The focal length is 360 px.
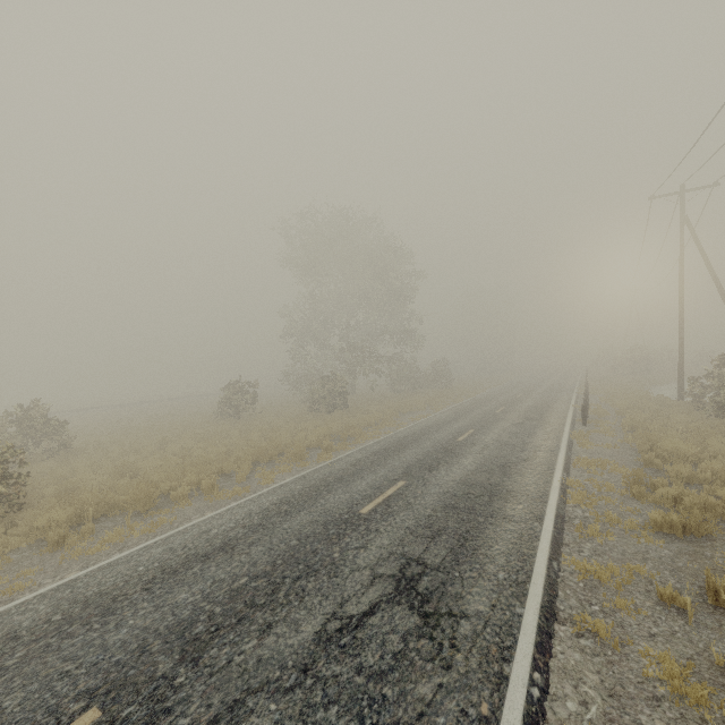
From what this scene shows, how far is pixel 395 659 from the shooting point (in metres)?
4.14

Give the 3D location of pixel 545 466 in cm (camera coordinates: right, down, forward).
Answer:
(547, 310, 1084)

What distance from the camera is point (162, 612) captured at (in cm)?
518

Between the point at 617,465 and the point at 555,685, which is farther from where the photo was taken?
the point at 617,465

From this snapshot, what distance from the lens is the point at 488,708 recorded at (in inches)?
140

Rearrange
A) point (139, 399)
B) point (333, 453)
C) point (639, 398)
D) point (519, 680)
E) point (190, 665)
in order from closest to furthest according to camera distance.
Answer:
point (519, 680) < point (190, 665) < point (333, 453) < point (639, 398) < point (139, 399)

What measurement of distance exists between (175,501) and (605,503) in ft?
37.0

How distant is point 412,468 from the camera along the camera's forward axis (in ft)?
36.6

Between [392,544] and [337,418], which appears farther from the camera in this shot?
[337,418]

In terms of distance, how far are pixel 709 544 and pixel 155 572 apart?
32.1ft

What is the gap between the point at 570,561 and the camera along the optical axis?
6.09 meters

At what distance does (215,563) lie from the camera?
252 inches

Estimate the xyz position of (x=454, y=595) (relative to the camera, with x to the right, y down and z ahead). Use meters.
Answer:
(1.33, 3.34, 5.20)

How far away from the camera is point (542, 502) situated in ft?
27.2

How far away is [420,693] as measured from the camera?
371 cm

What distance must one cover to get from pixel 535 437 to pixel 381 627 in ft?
38.4

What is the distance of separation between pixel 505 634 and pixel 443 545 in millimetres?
2112

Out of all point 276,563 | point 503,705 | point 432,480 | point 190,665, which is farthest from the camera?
point 432,480

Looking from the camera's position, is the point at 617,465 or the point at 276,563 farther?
the point at 617,465

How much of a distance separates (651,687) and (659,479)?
21.4 feet

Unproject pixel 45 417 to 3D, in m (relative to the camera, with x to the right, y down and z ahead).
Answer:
(-15.12, 2.62, 17.31)

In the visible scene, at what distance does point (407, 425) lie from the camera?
788 inches
